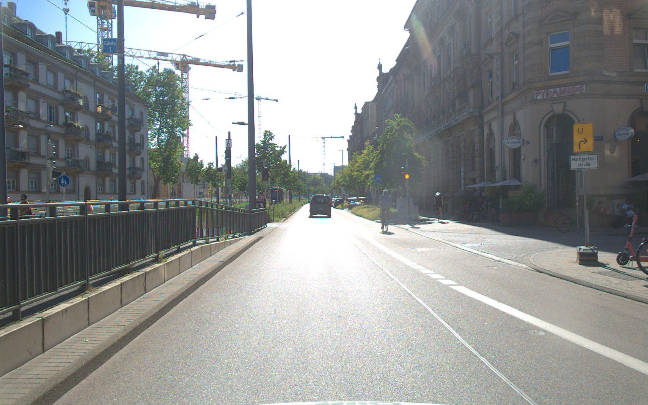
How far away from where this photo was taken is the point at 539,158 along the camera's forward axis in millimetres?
25877

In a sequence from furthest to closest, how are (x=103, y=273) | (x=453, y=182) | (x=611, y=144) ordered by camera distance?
(x=453, y=182), (x=611, y=144), (x=103, y=273)

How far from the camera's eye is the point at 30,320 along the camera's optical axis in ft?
15.6

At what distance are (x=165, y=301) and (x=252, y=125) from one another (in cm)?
1752

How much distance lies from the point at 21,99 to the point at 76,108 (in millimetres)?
10362

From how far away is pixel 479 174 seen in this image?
113 ft

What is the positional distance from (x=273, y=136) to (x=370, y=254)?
90.7ft

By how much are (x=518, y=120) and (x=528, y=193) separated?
14.8 feet

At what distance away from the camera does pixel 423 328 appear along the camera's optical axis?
21.0ft

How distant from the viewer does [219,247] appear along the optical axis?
13801 millimetres

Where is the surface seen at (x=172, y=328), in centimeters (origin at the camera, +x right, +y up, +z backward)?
(-182, -143, -630)

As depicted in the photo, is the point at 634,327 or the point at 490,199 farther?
the point at 490,199

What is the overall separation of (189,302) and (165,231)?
2039 mm

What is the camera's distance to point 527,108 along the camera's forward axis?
26.5 meters

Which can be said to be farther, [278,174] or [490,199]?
[278,174]

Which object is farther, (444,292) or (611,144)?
(611,144)

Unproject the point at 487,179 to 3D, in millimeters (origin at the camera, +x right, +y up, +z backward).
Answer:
(9410, 1107, -32511)

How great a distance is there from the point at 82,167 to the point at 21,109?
1125 centimetres

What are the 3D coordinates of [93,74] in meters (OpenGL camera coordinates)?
(-26.29, 13.22, -60.75)

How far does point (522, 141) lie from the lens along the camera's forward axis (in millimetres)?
27202

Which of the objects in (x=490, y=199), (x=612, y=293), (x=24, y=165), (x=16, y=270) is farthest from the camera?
(x=24, y=165)

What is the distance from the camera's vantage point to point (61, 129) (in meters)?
54.1

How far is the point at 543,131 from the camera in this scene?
25.7 meters
